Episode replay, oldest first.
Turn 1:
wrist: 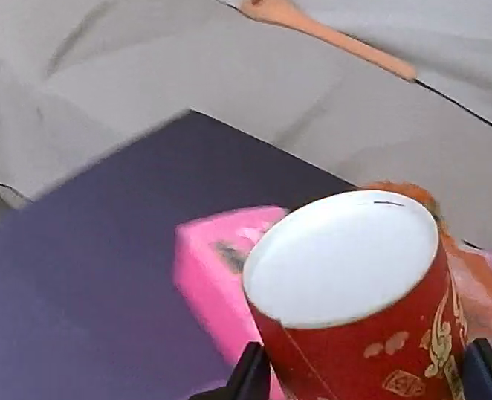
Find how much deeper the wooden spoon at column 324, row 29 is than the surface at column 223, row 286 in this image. About 0.701 metres.
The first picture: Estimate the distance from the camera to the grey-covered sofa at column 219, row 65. About 0.699 metres.
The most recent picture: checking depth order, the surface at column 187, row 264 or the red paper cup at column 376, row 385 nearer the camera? The red paper cup at column 376, row 385.
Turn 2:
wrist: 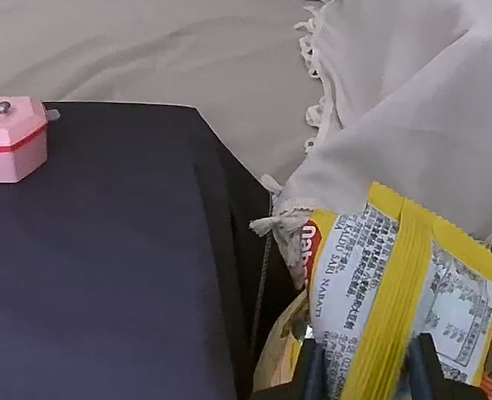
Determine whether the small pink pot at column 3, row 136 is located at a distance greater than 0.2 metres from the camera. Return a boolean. True
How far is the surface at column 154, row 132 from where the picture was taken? About 0.362 metres.
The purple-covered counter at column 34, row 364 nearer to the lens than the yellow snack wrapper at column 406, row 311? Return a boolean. False
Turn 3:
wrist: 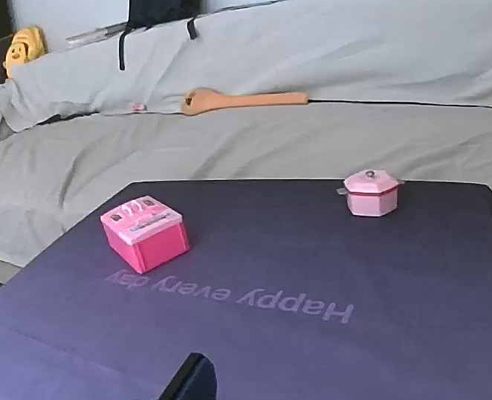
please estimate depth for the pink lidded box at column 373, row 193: About 0.518 metres.
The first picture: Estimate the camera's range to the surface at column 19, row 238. About 0.277 metres.
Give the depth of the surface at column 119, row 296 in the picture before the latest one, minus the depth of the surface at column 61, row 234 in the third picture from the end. -0.047 metres.
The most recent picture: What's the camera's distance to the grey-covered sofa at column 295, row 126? About 0.983 metres.
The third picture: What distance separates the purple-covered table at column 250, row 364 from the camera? About 0.345 metres.
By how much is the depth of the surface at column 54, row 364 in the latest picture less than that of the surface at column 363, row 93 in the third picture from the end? 0.314 metres.
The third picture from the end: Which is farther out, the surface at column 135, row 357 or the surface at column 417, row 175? The surface at column 417, row 175.
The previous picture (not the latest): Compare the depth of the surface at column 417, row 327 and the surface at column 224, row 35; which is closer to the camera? The surface at column 417, row 327.
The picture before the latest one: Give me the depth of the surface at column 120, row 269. About 0.257 metres.
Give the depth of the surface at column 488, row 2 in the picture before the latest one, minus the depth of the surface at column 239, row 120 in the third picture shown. -0.781 metres.
